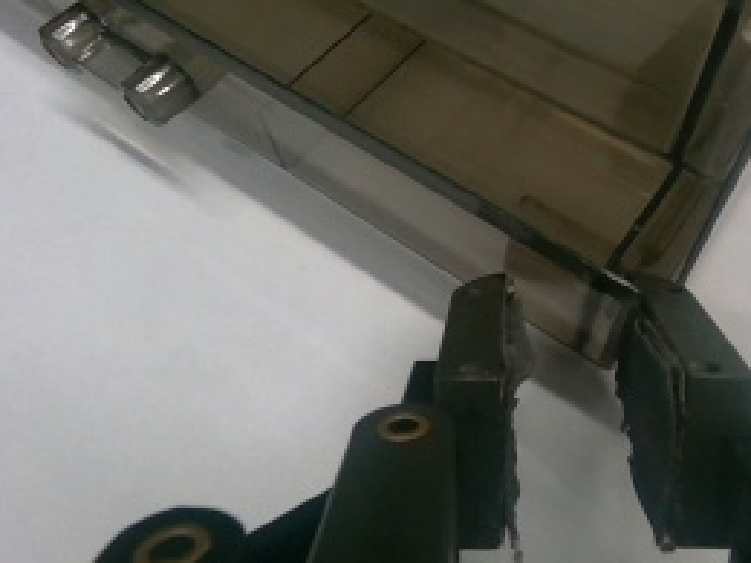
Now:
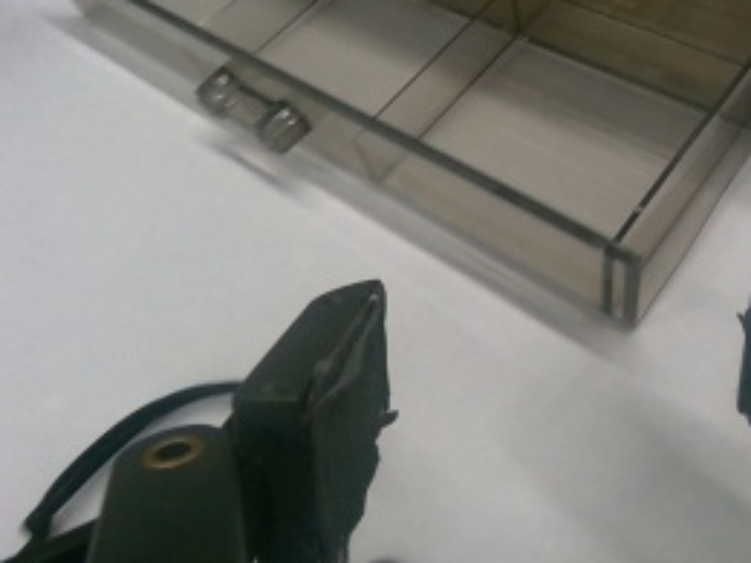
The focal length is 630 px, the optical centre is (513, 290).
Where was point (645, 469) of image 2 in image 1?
out of view
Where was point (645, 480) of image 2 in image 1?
out of view
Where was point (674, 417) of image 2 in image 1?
out of view
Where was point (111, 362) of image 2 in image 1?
out of view
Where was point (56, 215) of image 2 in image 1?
out of view
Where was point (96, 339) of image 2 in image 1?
out of view
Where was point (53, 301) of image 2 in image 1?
out of view
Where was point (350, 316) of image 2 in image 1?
on the gripper
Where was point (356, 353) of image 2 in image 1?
on the gripper
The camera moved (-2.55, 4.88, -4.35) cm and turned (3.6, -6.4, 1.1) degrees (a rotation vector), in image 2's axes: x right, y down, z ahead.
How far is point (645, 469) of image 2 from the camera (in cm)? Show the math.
Match in image 1: out of view, so can't triangulate
Depth by eye ~ 12.5 cm
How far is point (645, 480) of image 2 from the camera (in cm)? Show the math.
Match in image 1: out of view, so can't triangulate
Depth by eye ~ 12.3 cm
